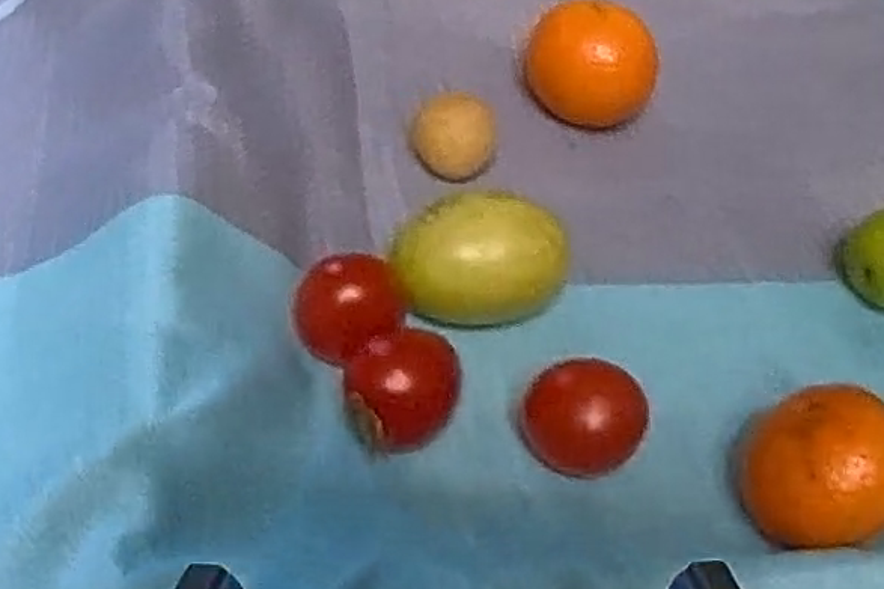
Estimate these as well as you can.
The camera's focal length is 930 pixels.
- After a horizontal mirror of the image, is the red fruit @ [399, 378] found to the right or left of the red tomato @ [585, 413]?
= right
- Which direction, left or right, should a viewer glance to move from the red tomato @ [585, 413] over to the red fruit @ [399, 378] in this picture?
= left
